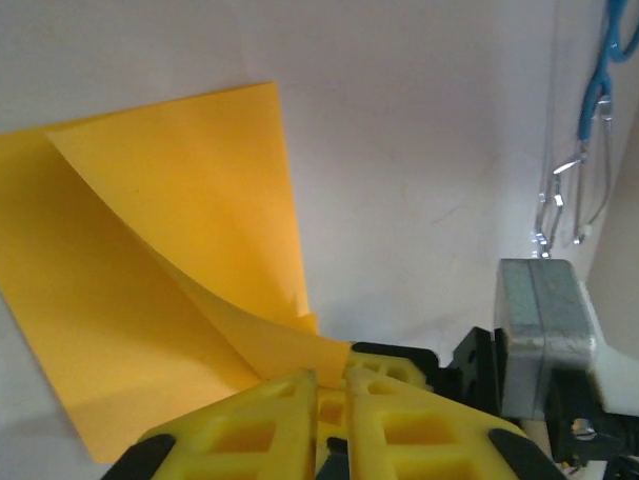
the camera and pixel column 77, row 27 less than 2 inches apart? no
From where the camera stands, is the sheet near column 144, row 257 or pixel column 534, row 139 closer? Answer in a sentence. The nearer to the camera, of the sheet near column 144, row 257 and pixel column 534, row 139, is the sheet near column 144, row 257.
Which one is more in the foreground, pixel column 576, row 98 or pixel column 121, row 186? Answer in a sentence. From the camera's viewpoint, the closer of pixel column 576, row 98 and pixel column 121, row 186 is pixel column 121, row 186.
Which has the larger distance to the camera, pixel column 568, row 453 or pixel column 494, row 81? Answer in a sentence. Of pixel column 568, row 453 and pixel column 494, row 81, the one farther from the camera is pixel column 494, row 81.
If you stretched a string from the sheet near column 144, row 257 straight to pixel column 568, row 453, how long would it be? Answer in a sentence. From the sheet near column 144, row 257 to pixel column 568, row 453 it is 5.5 inches.
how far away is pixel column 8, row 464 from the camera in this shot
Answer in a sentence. The distance between the lens and pixel column 8, row 464 is 4.8 inches.
